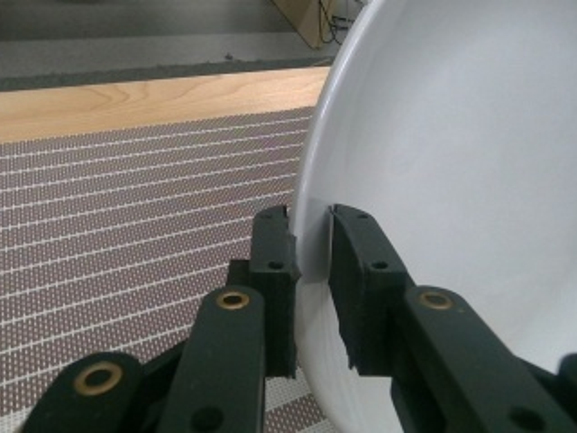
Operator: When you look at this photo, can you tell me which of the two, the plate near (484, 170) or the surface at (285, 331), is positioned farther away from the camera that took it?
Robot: plate near (484, 170)
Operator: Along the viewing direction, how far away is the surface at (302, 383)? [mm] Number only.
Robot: 170
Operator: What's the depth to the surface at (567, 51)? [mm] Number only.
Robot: 148
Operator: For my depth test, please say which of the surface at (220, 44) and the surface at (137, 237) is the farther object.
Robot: surface at (220, 44)
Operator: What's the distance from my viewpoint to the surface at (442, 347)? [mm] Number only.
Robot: 60
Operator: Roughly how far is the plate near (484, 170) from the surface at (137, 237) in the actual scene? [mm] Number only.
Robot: 161
